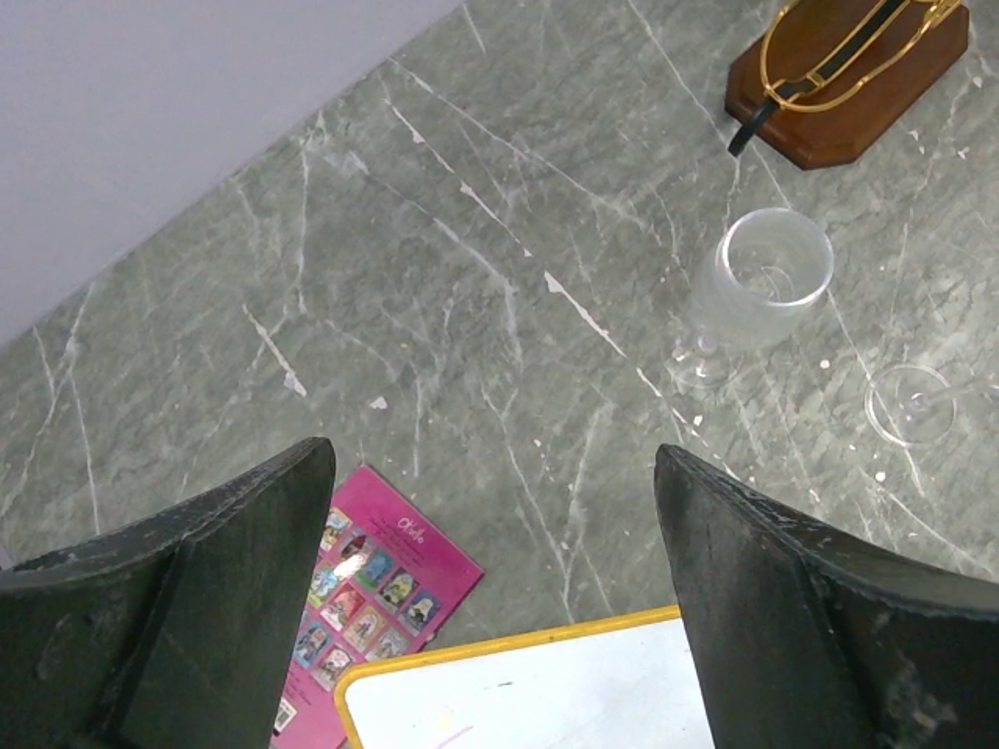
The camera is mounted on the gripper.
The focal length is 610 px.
- What is the remaining forward travel for the fingers to reach the whiteboard located at (x=618, y=687)?
- 7 millimetres
- What is the remaining forward travel for the fingers to reach the pink booklet located at (x=391, y=578)?
(A) 50 millimetres
(B) 104 millimetres
- B
- The whiteboard located at (x=618, y=687) sideways from the fingers: how far?
(A) right: 67 millimetres
(B) left: 67 millimetres
- A
- Determine the left-right offset of the pink booklet located at (x=391, y=578) from the fingertips.
(A) right: 86 millimetres
(B) left: 86 millimetres
- B
